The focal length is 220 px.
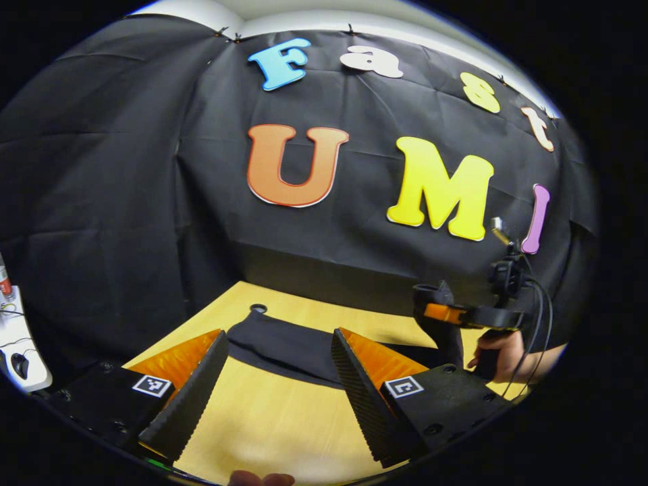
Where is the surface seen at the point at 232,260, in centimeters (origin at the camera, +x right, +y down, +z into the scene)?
(-32.0, 7.2, 70.7)

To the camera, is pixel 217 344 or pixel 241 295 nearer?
pixel 217 344

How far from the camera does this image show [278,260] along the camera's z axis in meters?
0.672

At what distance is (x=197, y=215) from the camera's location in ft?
2.126

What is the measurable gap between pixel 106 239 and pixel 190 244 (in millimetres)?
317

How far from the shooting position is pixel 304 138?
1.936ft

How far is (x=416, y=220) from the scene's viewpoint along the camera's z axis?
590mm

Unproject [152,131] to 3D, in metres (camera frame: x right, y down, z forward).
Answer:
(-0.521, -0.417, 0.435)

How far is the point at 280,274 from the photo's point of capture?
2.283 feet

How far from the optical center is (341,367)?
11.5 cm

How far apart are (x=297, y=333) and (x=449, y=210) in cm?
57.5

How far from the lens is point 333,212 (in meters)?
0.620

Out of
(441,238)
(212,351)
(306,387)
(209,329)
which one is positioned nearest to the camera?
(212,351)

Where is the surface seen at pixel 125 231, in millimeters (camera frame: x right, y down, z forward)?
(-587, -46, 442)

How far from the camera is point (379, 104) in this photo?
538 millimetres

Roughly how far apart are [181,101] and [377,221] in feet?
2.737

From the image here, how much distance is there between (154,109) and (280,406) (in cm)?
96.6

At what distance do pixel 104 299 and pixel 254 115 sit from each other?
0.853 meters

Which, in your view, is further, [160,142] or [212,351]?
[160,142]

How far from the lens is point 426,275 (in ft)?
2.007

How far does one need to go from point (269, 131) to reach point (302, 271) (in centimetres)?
52.5

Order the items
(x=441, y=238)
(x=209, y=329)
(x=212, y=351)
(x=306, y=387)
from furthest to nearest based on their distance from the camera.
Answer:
(x=441, y=238) > (x=209, y=329) > (x=306, y=387) > (x=212, y=351)

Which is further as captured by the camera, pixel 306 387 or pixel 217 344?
pixel 306 387
